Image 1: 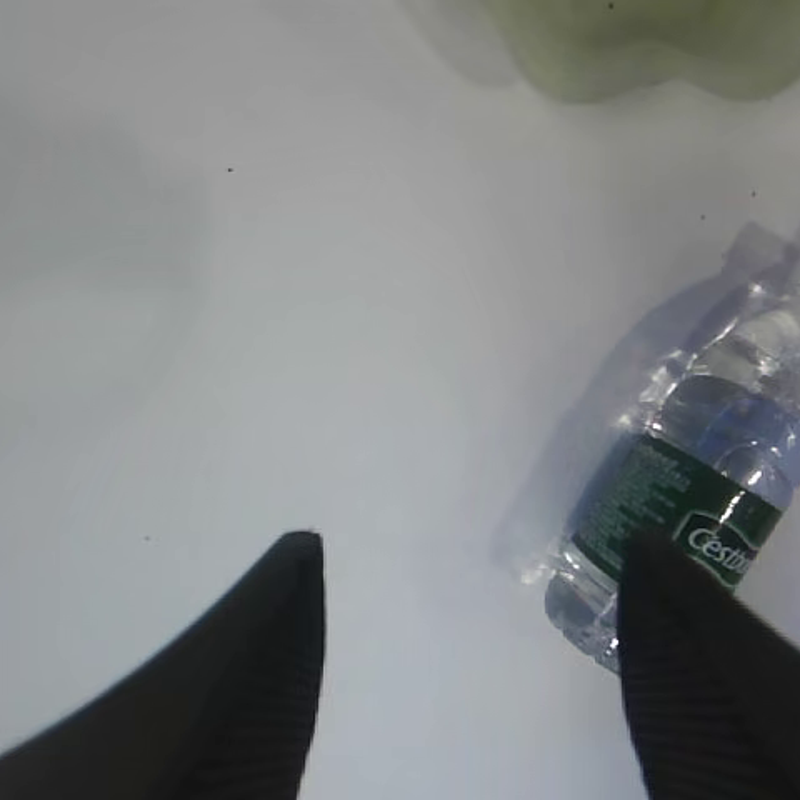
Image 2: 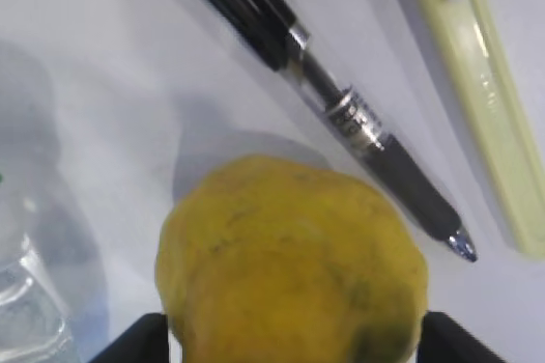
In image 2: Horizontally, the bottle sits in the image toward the left.
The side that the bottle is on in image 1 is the right.
